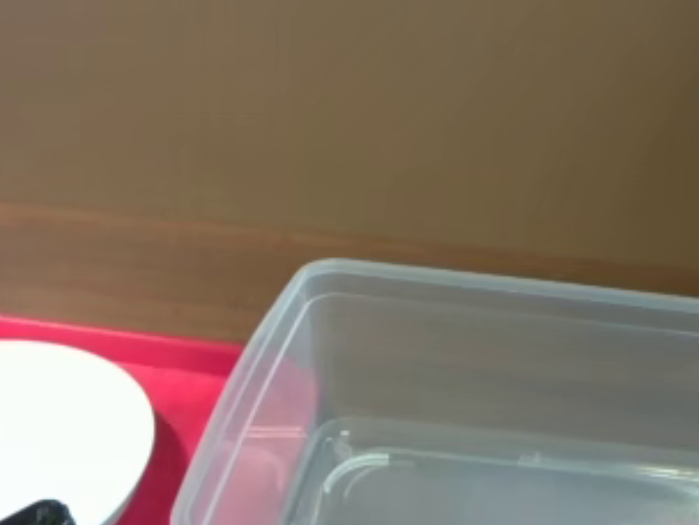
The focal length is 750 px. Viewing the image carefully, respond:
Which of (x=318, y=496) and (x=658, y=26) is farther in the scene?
(x=658, y=26)

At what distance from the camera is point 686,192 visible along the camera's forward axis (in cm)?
57.0

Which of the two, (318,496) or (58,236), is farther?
(58,236)

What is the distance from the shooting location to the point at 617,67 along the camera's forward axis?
0.538 metres

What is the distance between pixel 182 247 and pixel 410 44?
233mm

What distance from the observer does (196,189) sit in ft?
2.079

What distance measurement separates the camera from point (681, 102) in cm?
54.1

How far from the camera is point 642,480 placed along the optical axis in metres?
0.357

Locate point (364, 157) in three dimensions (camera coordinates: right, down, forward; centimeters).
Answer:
(1.4, -8.3, 59.9)

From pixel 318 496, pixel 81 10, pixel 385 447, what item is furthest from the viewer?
pixel 81 10

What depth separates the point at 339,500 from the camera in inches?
13.82

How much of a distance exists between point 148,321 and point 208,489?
288 mm

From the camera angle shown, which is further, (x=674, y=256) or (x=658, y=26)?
(x=674, y=256)

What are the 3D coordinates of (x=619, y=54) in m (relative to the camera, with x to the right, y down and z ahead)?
(0.201, -0.154, 0.534)

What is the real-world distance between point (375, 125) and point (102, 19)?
0.218 metres

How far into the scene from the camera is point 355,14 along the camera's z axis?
0.552 meters

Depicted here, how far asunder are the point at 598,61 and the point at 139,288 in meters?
0.369

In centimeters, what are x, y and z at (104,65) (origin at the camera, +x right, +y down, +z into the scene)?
(-18.6, -15.1, 59.9)

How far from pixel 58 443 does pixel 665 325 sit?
29.6 cm

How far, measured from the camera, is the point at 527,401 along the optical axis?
35.8 centimetres

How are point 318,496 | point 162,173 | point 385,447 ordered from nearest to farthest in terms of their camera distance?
1. point 318,496
2. point 385,447
3. point 162,173

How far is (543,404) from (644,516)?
0.070 m

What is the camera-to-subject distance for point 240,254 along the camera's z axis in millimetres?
587
